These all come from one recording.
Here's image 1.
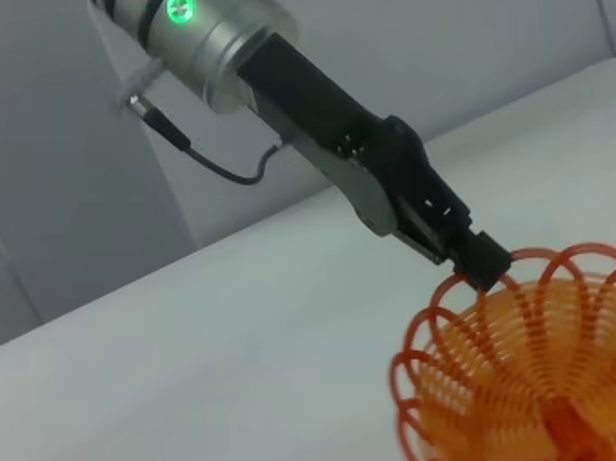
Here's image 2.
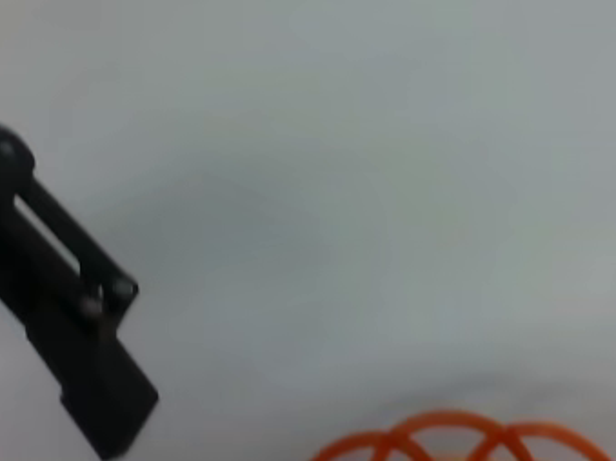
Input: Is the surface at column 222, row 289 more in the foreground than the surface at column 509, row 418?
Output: No.
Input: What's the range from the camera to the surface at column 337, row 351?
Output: 14.2 inches.
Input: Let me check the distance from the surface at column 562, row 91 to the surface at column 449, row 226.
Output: 3.3 inches.
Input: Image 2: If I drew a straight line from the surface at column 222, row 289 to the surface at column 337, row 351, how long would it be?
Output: 2.0 inches.
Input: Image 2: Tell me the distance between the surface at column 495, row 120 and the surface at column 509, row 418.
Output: 5.3 inches.
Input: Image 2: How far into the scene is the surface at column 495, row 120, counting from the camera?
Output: 16.7 inches.
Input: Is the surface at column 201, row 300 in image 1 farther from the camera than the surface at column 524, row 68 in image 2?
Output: Yes.
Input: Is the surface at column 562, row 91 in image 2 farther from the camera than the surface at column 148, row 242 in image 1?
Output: No.
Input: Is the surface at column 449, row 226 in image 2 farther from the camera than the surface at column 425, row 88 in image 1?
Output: No.
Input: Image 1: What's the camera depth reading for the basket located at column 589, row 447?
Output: 16.9 inches.
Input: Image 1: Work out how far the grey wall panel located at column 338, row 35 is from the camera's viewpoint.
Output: 34.9 inches.
